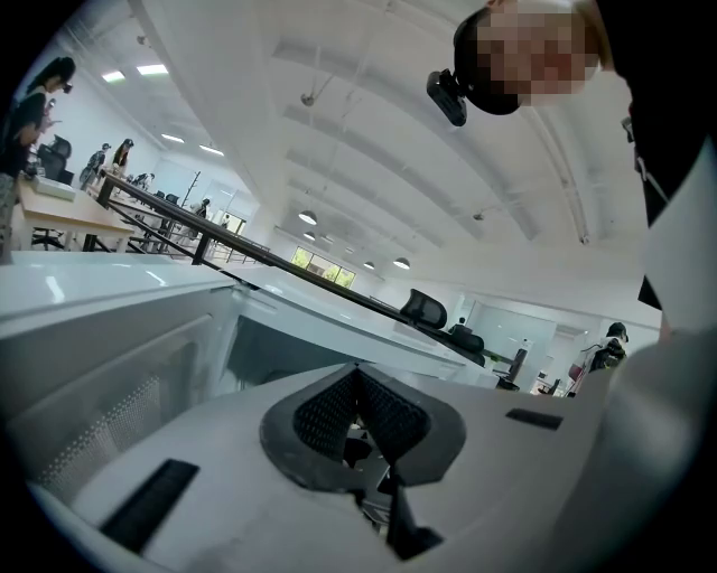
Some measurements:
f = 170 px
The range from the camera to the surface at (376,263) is 6.166 metres.
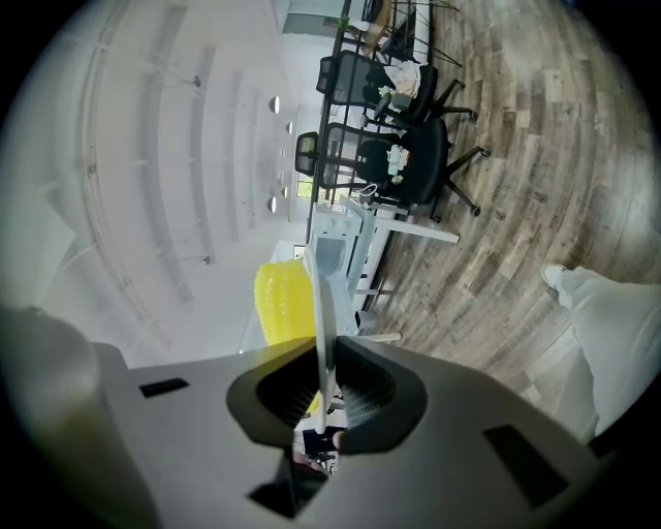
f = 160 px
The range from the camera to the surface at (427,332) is 1.136 metres.
